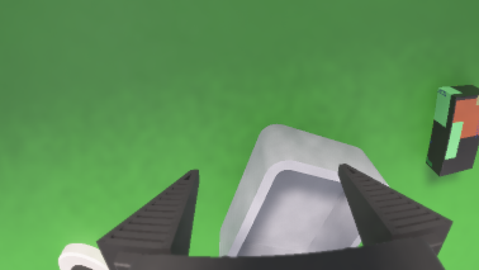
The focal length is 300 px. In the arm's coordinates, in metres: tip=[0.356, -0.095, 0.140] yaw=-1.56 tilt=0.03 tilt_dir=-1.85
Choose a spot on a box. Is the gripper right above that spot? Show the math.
Box: at (456, 128)
Where the gripper would land: (255, 96)
Gap right in the picture ≈ 0.188 m
Gap up in the picture ≈ -0.028 m
Picture right, in the arm's axes = (cos(yaw), sin(yaw)) = (cos(-1.56), sin(-1.56)) = (0.011, -1.000)
Picture up, in the arm's axes = (-sin(yaw), cos(yaw)) = (1.000, 0.011)
Move = gap right * picture right + gap up * picture up = 0.188 * (0.011, -1.000) + (-0.028) * (1.000, 0.011) = (-0.026, -0.188) m
New position = tip + move = (0.356, -0.095) + (-0.026, -0.188) = (0.330, -0.283) m
Distance to move = sqrt((-0.026)^2 + (-0.188)^2) = 0.190 m
Lined up (within 0.02 m)? 0.190 >= 0.02, so no
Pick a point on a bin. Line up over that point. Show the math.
Bin: at (293, 197)
Where the gripper would land: (255, 96)
Gap right in the picture ≈ 0.035 m
Gap up in the picture ≈ -0.103 m
Picture right, in the arm's axes = (cos(yaw), sin(yaw)) = (cos(-1.56), sin(-1.56)) = (0.011, -1.000)
Picture up, in the arm's axes = (-sin(yaw), cos(yaw)) = (1.000, 0.011)
Move = gap right * picture right + gap up * picture up = 0.035 * (0.011, -1.000) + (-0.103) * (1.000, 0.011) = (-0.103, -0.036) m
New position = tip + move = (0.356, -0.095) + (-0.103, -0.036) = (0.253, -0.131) m
Distance to move = sqrt((-0.103)^2 + (-0.036)^2) = 0.109 m
Already lined up (within 0.02 m)? 0.109 >= 0.02, so no
